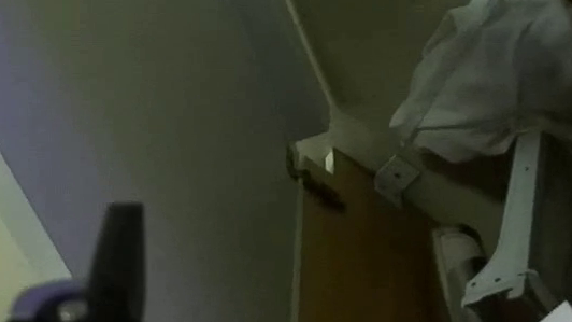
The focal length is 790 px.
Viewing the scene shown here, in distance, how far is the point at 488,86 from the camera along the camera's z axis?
3.584 ft

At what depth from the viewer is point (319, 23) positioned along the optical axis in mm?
1234

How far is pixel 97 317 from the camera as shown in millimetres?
112

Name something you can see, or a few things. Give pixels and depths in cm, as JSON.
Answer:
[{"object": "brown side wall", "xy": [373, 282], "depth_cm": 105.6}, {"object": "hinge", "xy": [320, 187], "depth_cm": 119.2}]

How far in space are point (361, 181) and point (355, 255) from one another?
0.258 meters

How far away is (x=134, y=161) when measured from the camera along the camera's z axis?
1.863 feet

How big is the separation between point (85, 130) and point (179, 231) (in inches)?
5.29

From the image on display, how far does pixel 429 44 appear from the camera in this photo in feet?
3.864

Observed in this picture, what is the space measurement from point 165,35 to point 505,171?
2.416 feet

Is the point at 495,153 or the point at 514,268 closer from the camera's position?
the point at 514,268

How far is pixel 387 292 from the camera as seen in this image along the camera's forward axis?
105.7 centimetres

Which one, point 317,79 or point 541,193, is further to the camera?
point 317,79

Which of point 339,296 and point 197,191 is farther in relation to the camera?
point 339,296

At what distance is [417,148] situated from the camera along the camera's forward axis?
131.5 cm

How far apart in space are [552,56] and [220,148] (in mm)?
474

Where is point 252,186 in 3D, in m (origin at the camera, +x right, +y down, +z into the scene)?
(-0.040, 0.029, 0.894)

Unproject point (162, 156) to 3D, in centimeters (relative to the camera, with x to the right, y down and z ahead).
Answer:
(-10.1, -0.4, 63.5)

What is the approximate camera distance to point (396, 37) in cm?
123.9
